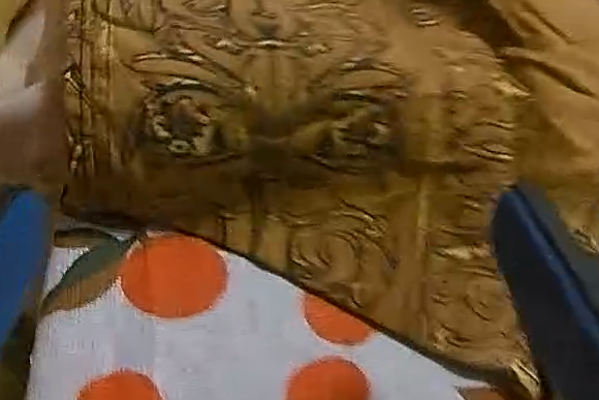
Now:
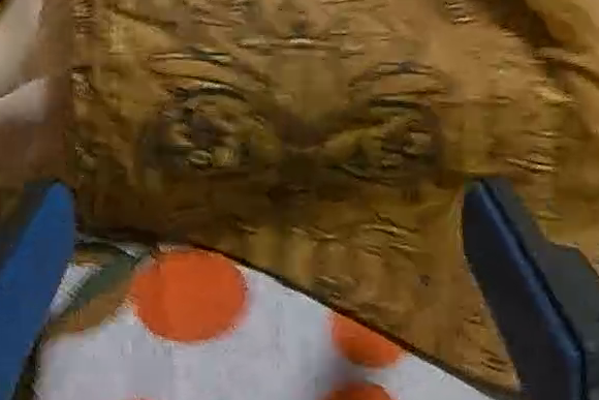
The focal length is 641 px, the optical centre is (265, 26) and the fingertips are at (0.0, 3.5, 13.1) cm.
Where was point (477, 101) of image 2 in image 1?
[437, 95]
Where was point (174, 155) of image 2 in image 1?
[155, 144]
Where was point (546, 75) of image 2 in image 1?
[506, 72]
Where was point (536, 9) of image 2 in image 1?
[499, 11]
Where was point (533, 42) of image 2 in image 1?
[494, 42]
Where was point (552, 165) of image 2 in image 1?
[511, 155]
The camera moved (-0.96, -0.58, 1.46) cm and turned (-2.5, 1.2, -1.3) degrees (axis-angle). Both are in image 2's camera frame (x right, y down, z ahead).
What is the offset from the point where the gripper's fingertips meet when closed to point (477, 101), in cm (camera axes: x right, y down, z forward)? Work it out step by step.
Same point in image 1: (437, 95)
Lens distortion: too large to triangulate
Estimated depth: about 13.9 cm
Right of the camera: about 4.8 cm
Down from the camera: about 1.7 cm
Offset = (right, down, depth) - fingertips = (4.8, 1.7, 13.9) - (0.0, 3.5, 13.1) = (4.8, -1.8, 0.8) cm
Would closing now pinch that exact spot? maybe
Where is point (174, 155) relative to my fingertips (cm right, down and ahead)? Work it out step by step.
Same point in image 1: (155, 144)
Lens distortion: small
Without the rotation = (155, 144) rotated by (2.5, -1.2, 1.3) degrees = (140, 113)
Parallax in y = 113 - 155 = -42 px
Pixels from centre = 113 - 26 = 87 px
Depth = (focal length * move down - pixels from centre * move ahead) / parallax = (641 * (-0.58) - 87 * 1.46) / (-42) = (-371.78 - 127.02) / (-42) = -498.8 / (-42) = 11.9 cm
Right of the camera = (x - centre x) * depth / focal length = (174 - 265) * 11.9 / 641 = -1.7 cm
Down from the camera = (y - centre y) * depth / focal length = (155 - 26) * 11.9 / 641 = 2.4 cm
Offset = (right, down, depth) - fingertips = (-1.7, 2.4, 11.9) - (0.0, 3.5, 13.1) = (-1.7, -1.1, -1.2) cm
Would closing now pinch that exact spot? maybe
